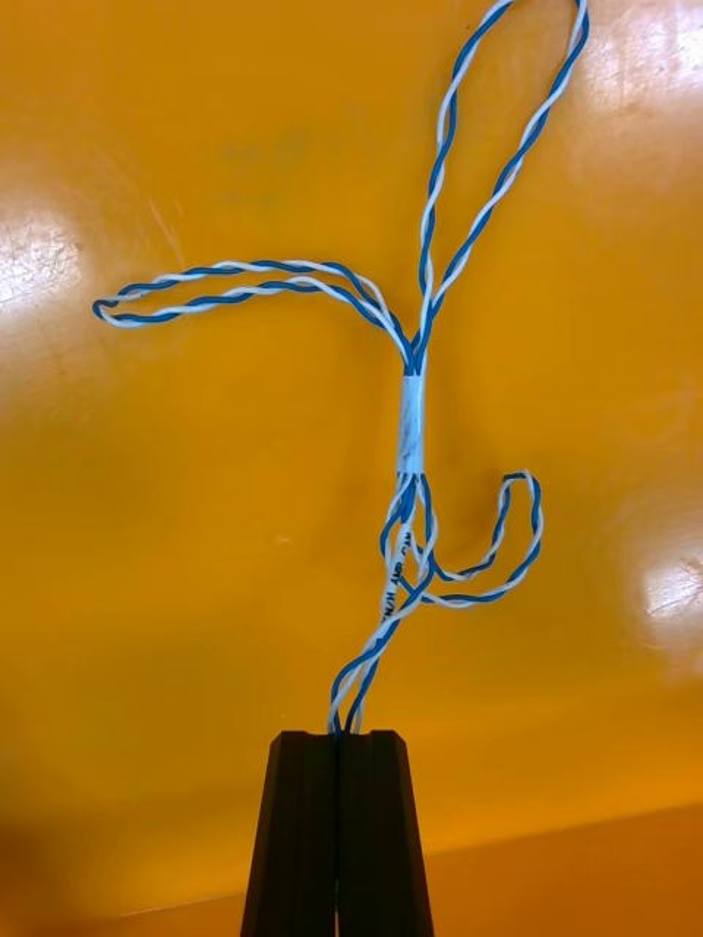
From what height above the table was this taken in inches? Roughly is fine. about 5 inches
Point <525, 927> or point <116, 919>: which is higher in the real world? point <525, 927>
